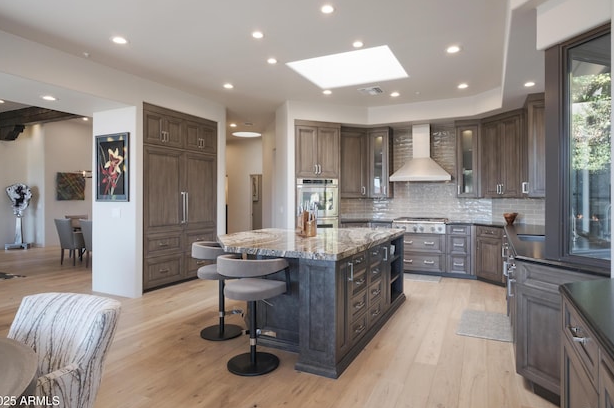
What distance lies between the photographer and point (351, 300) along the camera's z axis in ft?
9.29

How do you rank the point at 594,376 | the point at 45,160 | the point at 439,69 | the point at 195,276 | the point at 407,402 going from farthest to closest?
the point at 45,160 > the point at 195,276 > the point at 439,69 > the point at 407,402 > the point at 594,376

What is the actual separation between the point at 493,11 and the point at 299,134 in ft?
11.1

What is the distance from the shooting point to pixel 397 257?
173 inches

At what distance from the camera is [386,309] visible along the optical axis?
150 inches

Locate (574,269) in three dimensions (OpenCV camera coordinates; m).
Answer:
(1.50, 0.37, 2.05)

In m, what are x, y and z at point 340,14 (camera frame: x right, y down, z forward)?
(0.29, -1.64, 3.20)

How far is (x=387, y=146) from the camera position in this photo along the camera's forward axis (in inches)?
259

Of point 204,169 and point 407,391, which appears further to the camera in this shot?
point 204,169

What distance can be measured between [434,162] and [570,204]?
13.8ft

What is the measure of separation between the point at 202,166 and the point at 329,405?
173 inches

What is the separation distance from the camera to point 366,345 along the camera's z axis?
3.16m

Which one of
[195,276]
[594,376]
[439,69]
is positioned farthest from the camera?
[195,276]

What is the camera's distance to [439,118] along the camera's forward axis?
6081mm

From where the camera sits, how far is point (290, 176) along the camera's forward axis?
19.4ft

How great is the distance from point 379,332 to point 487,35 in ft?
10.0

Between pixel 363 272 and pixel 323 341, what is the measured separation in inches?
28.7

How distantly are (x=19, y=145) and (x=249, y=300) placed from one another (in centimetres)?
1014

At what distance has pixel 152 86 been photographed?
496cm

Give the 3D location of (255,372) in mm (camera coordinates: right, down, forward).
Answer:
(-368, 1209, 2629)

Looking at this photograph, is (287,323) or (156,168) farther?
(156,168)

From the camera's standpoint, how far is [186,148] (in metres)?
5.49

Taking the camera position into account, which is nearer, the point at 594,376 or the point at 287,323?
the point at 594,376
